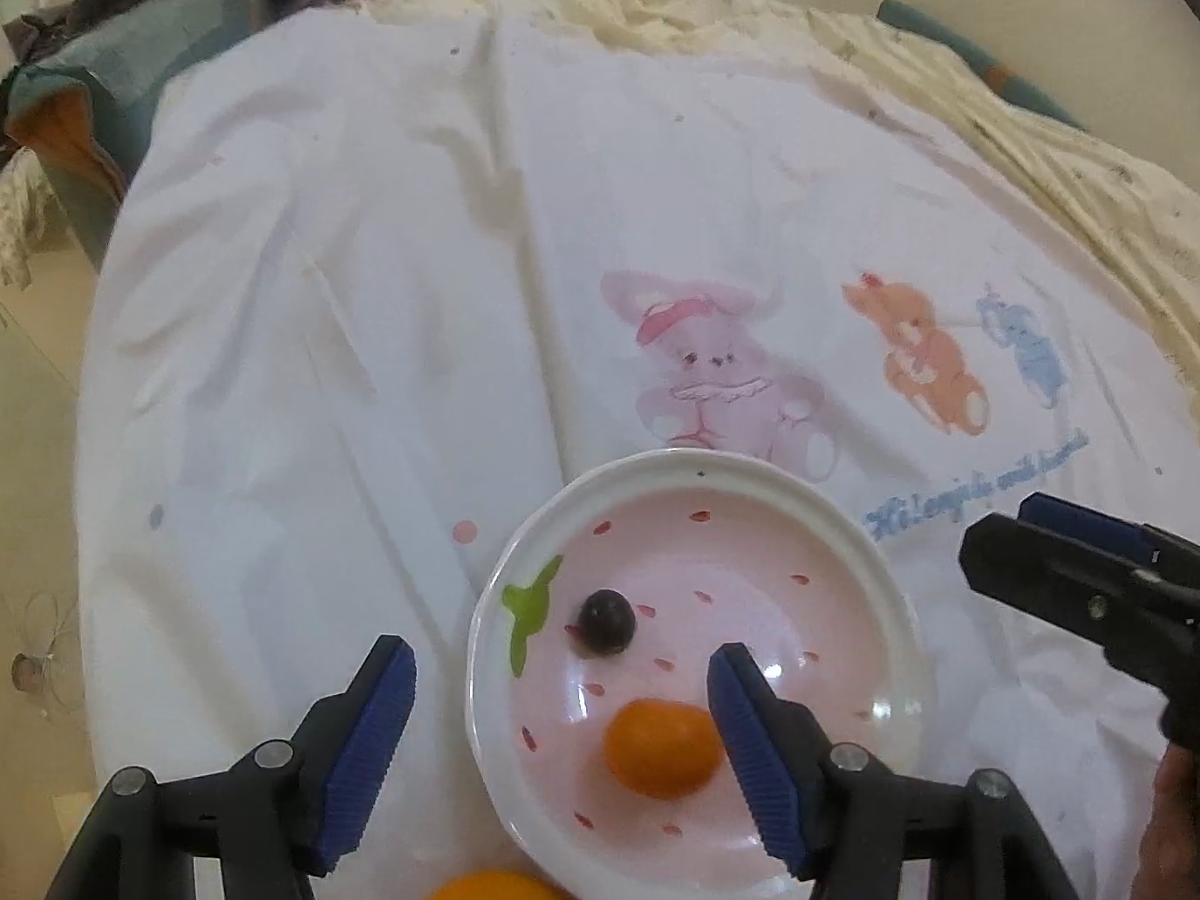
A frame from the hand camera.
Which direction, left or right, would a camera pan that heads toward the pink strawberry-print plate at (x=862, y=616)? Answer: right
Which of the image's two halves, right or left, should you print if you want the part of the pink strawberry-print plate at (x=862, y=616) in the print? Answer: right
